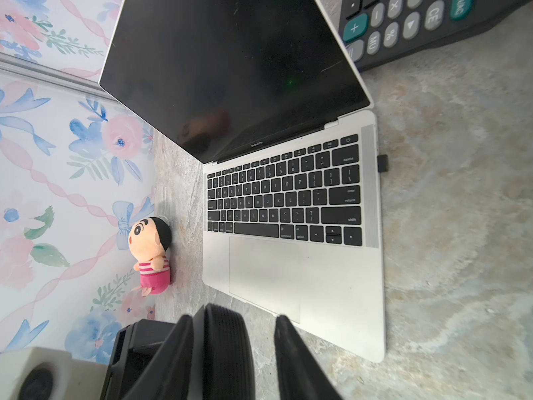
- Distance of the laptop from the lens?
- ~0.228 m
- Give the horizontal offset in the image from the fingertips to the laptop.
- right 0.002 m
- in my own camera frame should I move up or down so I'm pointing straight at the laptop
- up
